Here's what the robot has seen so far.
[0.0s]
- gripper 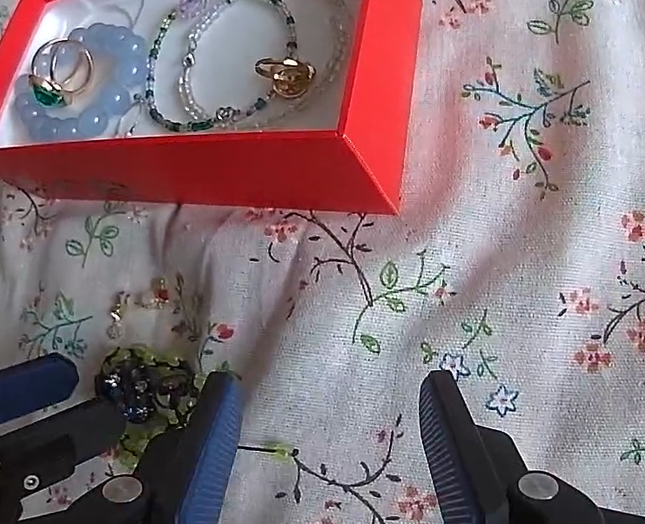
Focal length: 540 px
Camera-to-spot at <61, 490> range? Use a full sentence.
From the lens, the spot at <61, 490> is about 185 millimetres away.
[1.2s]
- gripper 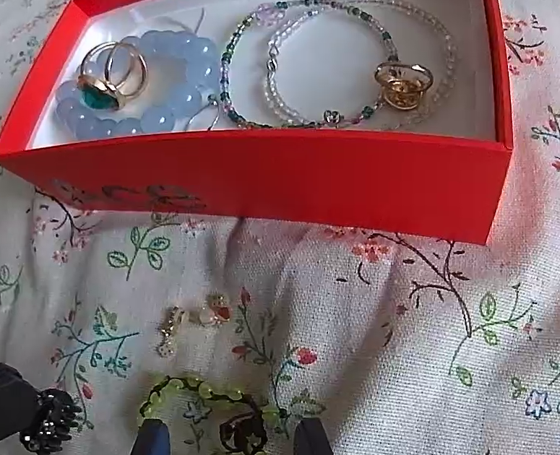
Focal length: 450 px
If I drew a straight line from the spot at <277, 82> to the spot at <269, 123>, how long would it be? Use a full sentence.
In the real scene, the spot at <277, 82> and the spot at <269, 123> are separated by 17 millimetres, point to point.
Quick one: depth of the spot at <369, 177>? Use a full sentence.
Looking through the camera, the spot at <369, 177> is about 114 millimetres away.
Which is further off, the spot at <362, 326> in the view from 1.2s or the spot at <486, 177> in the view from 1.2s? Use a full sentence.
Comparing the spot at <362, 326> in the view from 1.2s with the spot at <486, 177> in the view from 1.2s, the object at greater depth is the spot at <362, 326> in the view from 1.2s.
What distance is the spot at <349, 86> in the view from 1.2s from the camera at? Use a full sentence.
Measured from the camera, the spot at <349, 86> in the view from 1.2s is 132 millimetres away.
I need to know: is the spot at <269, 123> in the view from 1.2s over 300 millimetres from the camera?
No.
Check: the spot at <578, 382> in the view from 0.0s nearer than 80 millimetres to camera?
No.
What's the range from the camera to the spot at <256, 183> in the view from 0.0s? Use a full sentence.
The distance from the camera to the spot at <256, 183> in the view from 0.0s is 164 millimetres.
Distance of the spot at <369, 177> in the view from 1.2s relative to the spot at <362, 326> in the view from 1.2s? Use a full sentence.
The spot at <362, 326> in the view from 1.2s and the spot at <369, 177> in the view from 1.2s sit about 46 millimetres from each other.
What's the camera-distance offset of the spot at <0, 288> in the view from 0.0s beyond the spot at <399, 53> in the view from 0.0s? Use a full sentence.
Measured from the camera, the spot at <0, 288> in the view from 0.0s sits behind the spot at <399, 53> in the view from 0.0s by 62 millimetres.
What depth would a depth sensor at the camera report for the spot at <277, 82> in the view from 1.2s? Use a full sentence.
Looking through the camera, the spot at <277, 82> in the view from 1.2s is about 142 millimetres away.
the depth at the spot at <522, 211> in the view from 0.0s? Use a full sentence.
The spot at <522, 211> in the view from 0.0s lies at roughly 163 millimetres from the camera.
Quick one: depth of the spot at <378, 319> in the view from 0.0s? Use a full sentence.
The range from the camera to the spot at <378, 319> in the view from 0.0s is 165 millimetres.
